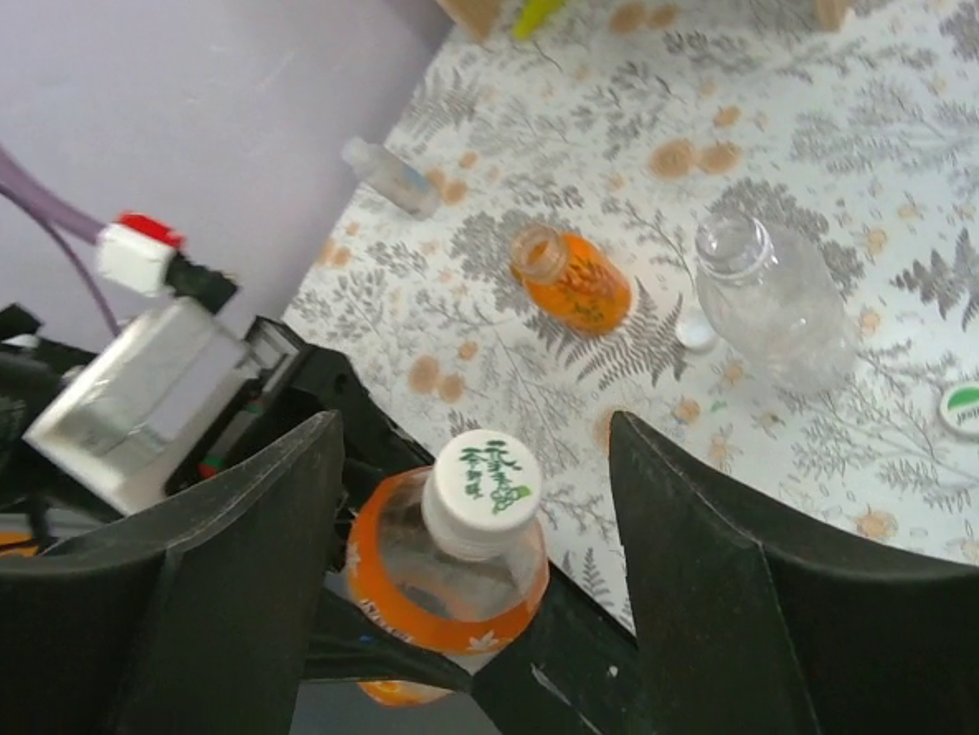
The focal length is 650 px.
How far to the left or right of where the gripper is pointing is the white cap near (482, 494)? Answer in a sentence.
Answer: Measured sideways from the fingers, the position of the white cap near (482, 494) is 0.2 cm right.
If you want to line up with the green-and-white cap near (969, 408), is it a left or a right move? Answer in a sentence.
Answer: In this image, the green-and-white cap near (969, 408) sits on the gripper's right.
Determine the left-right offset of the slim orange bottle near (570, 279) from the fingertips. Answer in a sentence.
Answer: The off-center distance of the slim orange bottle near (570, 279) from the gripper centerline is 6.5 cm right.
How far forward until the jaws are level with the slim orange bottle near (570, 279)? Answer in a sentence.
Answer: Along the gripper's pointing direction, the slim orange bottle near (570, 279) lies ahead of the fingertips by 26.1 cm.
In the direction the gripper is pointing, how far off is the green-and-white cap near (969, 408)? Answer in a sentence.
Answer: To be level with the green-and-white cap near (969, 408), the gripper must still advance 13.2 cm.
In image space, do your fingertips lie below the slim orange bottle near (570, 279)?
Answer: Yes.
